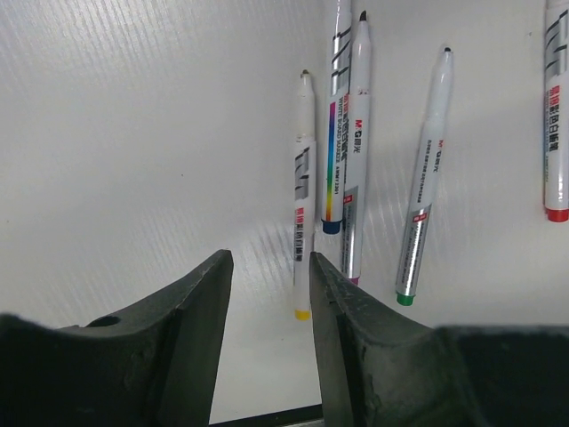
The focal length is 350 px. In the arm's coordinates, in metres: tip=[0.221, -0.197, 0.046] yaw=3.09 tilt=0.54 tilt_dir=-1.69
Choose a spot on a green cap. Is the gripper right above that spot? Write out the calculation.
Green cap: pixel (405, 300)
Going straight down, the gripper lands at: (284, 228)
Offset right in the picture ≈ 0.067 m
Offset up in the picture ≈ -0.041 m
Picture right, in the arm's axes = (cos(yaw), sin(yaw)) = (cos(3.09), sin(3.09)) = (-0.999, 0.052)
Picture up, in the arm's axes = (-sin(yaw), cos(yaw)) = (-0.052, -0.999)
Move = offset right * picture right + offset up * picture up = 0.067 * (-0.999, 0.052) + (-0.041) * (-0.052, -0.999) = (-0.065, 0.044) m
Goal = tip + move = (0.221, -0.197) + (-0.065, 0.044) = (0.156, -0.153) m
Distance to move = sqrt((-0.065)^2 + 0.044^2) = 0.078 m
Lined up (within 0.02 m)? 0.078 >= 0.02, so no
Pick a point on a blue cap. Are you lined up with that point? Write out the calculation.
Blue cap: pixel (331, 227)
Going straight down, the gripper lands at: (284, 228)
Offset right in the picture ≈ 0.024 m
Offset up in the picture ≈ 0.003 m
Picture right, in the arm's axes = (cos(yaw), sin(yaw)) = (cos(3.09), sin(3.09)) = (-0.999, 0.052)
Picture up, in the arm's axes = (-sin(yaw), cos(yaw)) = (-0.052, -0.999)
Move = offset right * picture right + offset up * picture up = 0.024 * (-0.999, 0.052) + 0.003 * (-0.052, -0.999) = (-0.024, -0.002) m
Goal = tip + move = (0.221, -0.197) + (-0.024, -0.002) = (0.197, -0.199) m
Distance to move = sqrt((-0.024)^2 + (-0.002)^2) = 0.024 m
Lined up (within 0.02 m)? 0.024 >= 0.02, so no
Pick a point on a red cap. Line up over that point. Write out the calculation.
Red cap: pixel (554, 215)
Going straight down, the gripper lands at: (284, 228)
Offset right in the picture ≈ 0.137 m
Offset up in the picture ≈ 0.009 m
Picture right, in the arm's axes = (cos(yaw), sin(yaw)) = (cos(3.09), sin(3.09)) = (-0.999, 0.052)
Picture up, in the arm's axes = (-sin(yaw), cos(yaw)) = (-0.052, -0.999)
Move = offset right * picture right + offset up * picture up = 0.137 * (-0.999, 0.052) + 0.009 * (-0.052, -0.999) = (-0.137, -0.002) m
Goal = tip + move = (0.221, -0.197) + (-0.137, -0.002) = (0.084, -0.199) m
Distance to move = sqrt((-0.137)^2 + (-0.002)^2) = 0.137 m
Lined up before moving (within 0.02 m)? 0.137 >= 0.02, so no
